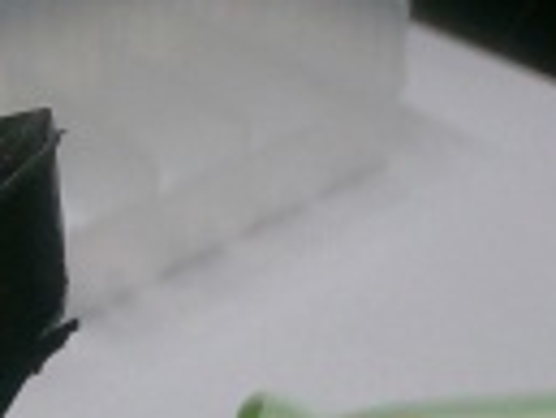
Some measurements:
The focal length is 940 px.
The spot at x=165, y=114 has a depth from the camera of 0.469 m.
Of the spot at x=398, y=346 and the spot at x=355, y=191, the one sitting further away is the spot at x=355, y=191.
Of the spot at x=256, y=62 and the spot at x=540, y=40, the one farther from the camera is the spot at x=540, y=40.
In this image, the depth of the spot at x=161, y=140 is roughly 0.482 m.
